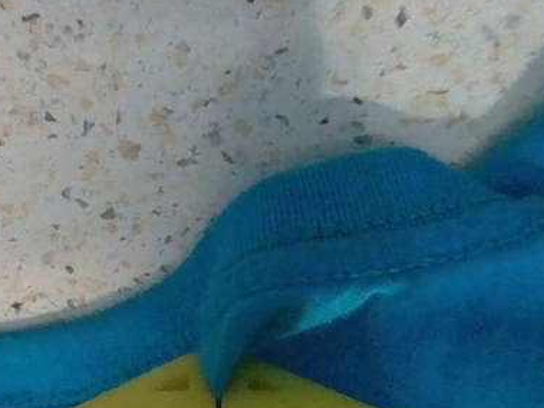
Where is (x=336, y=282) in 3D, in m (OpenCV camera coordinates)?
(0.010, 0.013, 0.095)

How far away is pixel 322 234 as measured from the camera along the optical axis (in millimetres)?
96

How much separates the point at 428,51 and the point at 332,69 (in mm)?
17

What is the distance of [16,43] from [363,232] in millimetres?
72

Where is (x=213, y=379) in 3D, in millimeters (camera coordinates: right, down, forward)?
(-9, 25, 81)

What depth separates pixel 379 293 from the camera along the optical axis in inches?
3.94

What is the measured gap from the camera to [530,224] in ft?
0.33

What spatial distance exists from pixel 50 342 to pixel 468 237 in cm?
7.9

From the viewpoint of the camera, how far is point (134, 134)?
4.04 inches

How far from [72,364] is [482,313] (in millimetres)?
76

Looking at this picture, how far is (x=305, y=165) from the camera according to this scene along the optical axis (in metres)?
0.10

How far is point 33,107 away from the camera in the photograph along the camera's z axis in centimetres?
10.2

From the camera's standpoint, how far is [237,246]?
9.8 centimetres

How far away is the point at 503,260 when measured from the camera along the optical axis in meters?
0.10

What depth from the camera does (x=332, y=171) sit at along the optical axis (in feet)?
0.33

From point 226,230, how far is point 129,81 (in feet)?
0.11

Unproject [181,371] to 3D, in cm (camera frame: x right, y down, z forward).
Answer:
(-1.4, 2.5, 8.4)
